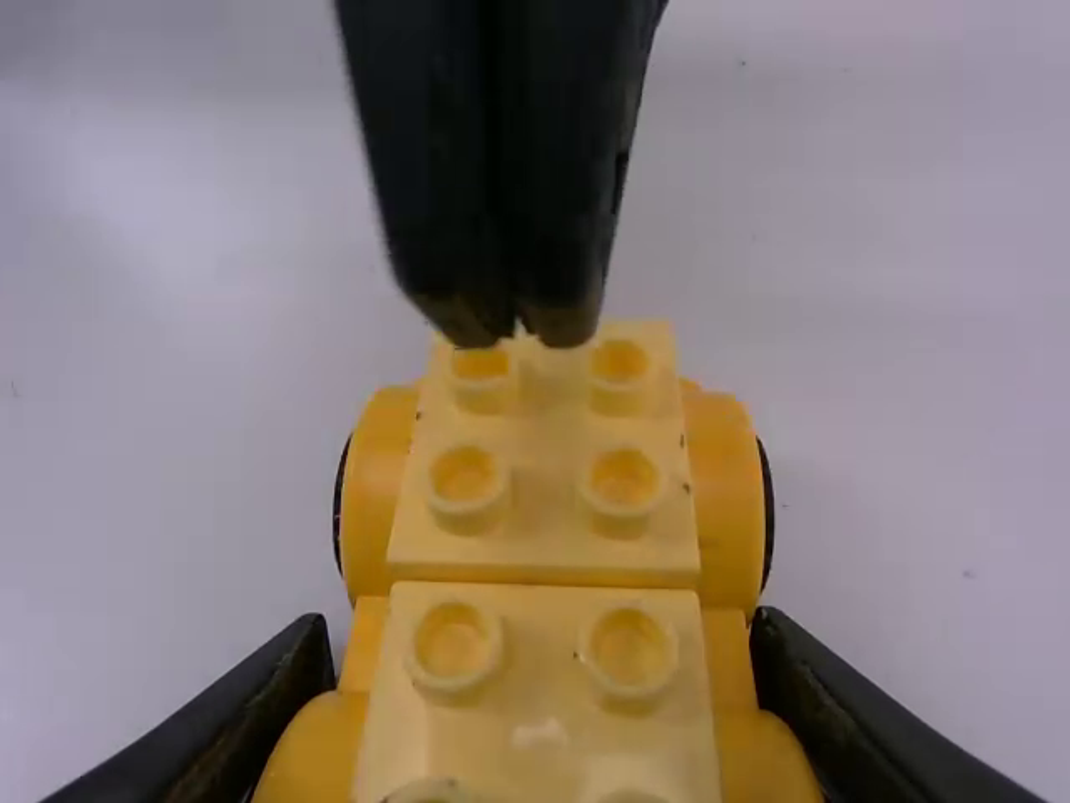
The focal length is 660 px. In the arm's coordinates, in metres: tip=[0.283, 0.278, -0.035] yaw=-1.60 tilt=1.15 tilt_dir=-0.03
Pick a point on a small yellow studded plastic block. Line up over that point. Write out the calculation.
Small yellow studded plastic block: at (519, 693)
Going straight down, the gripper lands at: (541, 649)
Gap right in the image ≈ -0.002 m
Gap up in the image ≈ -0.017 m
Image right, in the arm's axes = (cos(yaw), sin(yaw)) = (cos(-1.60), sin(-1.60)) = (-0.029, -1.000)
Image up, in the arm's axes = (-sin(yaw), cos(yaw)) = (1.000, -0.029)
Move = gap right × image right + gap up × image up = -0.002 × (-0.029, -1.000) + (-0.017) × (1.000, -0.029) = (-0.017, 0.002) m
Goal = tip + move = (0.283, 0.278) + (-0.017, 0.002) = (0.266, 0.280) m
Length of the move = √((-0.017)² + 0.002²) = 0.017 m
Lined up already (within 0.02 m)? 0.017 < 0.02, so yes
